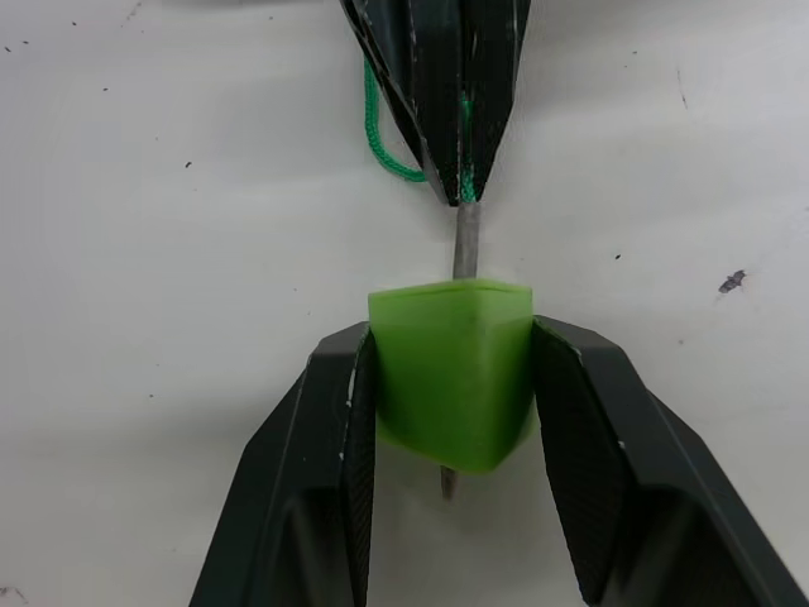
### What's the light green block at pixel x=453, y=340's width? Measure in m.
It measures about 0.027 metres.

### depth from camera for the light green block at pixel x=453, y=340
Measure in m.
The camera is 0.082 metres from the light green block at pixel x=453, y=340.

